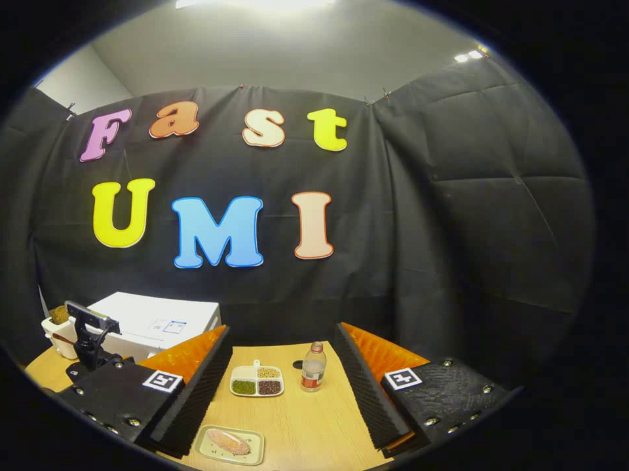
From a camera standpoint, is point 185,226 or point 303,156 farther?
point 303,156

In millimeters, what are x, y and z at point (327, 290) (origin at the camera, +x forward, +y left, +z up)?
(855, -59, -263)

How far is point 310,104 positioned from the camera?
842mm

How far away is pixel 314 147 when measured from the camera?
84.6 centimetres

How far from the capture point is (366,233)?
86.7 centimetres

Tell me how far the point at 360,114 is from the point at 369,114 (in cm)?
4.9

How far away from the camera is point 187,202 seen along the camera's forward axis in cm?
66.2

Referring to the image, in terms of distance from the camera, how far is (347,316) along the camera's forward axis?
2.847 ft

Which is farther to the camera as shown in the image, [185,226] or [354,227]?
[354,227]

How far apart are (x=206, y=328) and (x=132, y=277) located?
472mm

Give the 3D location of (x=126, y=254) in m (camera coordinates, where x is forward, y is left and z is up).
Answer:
(0.562, 0.715, -0.083)

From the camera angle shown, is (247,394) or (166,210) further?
(166,210)

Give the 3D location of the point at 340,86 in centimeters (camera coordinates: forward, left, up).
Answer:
(89.9, -19.4, 96.1)

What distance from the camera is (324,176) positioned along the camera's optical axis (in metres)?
0.856

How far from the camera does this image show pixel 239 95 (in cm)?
73.1

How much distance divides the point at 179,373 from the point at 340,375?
67.2 centimetres

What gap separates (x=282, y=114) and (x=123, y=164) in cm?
74.4

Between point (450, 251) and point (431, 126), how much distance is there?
0.508 m

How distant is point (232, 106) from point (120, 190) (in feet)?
2.099

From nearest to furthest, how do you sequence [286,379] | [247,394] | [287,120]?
[247,394]
[286,379]
[287,120]

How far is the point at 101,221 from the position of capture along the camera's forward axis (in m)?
0.502

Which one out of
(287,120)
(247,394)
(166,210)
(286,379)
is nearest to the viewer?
(247,394)

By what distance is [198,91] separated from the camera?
0.647 meters
